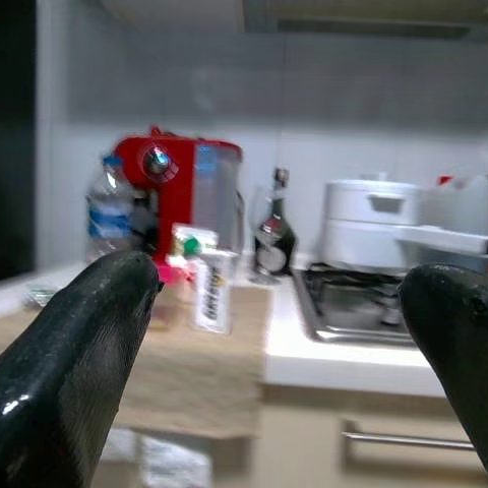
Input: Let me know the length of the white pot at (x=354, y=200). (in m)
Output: 0.175 metres.
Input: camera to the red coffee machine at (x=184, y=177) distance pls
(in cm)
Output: 78.6 centimetres.
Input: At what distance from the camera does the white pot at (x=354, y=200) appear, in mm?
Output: 780 millimetres.
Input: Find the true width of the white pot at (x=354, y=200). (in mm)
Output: 77 millimetres.
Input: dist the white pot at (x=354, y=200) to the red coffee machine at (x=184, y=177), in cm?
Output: 33.0 centimetres.
